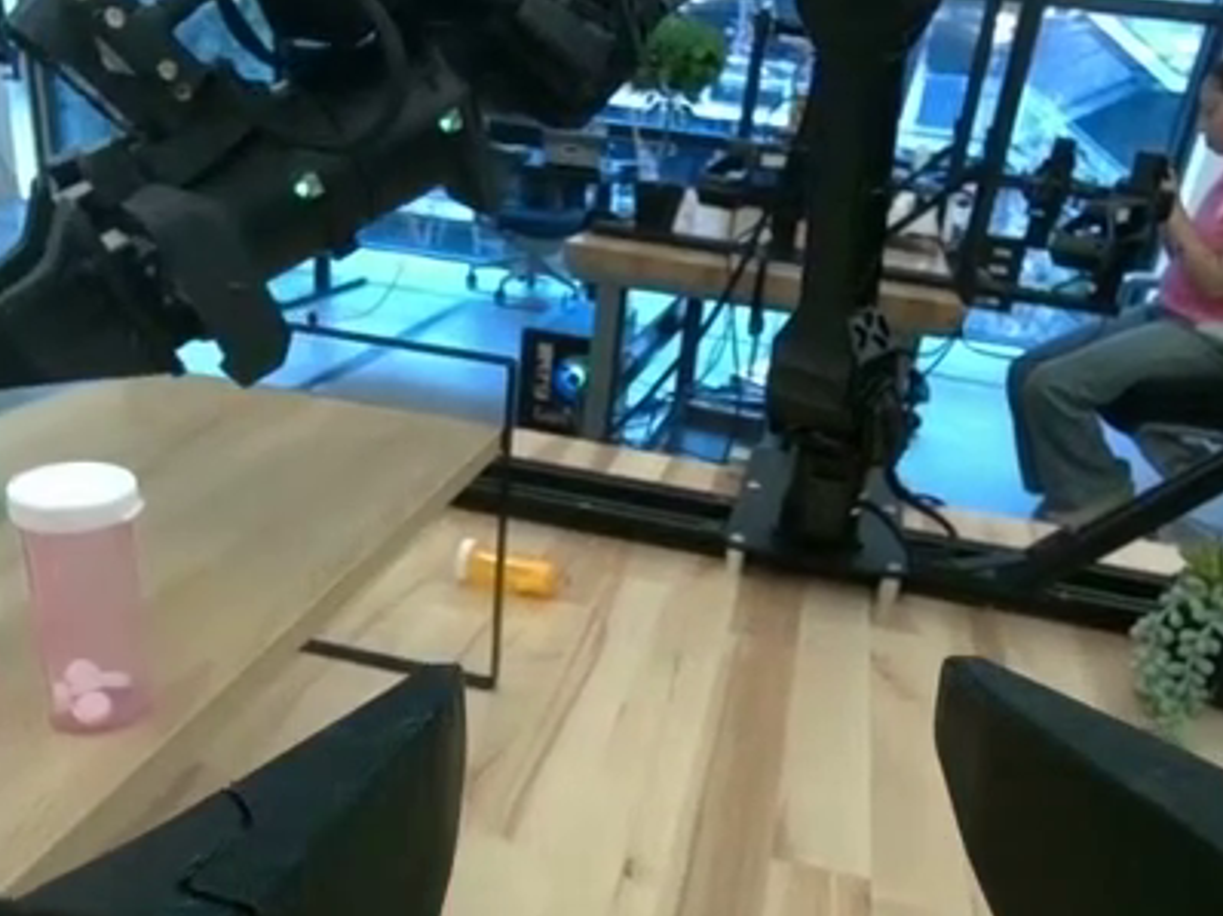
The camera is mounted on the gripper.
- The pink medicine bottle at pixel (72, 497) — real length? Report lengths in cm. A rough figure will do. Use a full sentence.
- Tip to tip, the pink medicine bottle at pixel (72, 497) measures about 6 centimeters.
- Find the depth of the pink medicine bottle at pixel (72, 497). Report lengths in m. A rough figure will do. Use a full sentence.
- The distance from the camera to the pink medicine bottle at pixel (72, 497) is 0.22 meters.
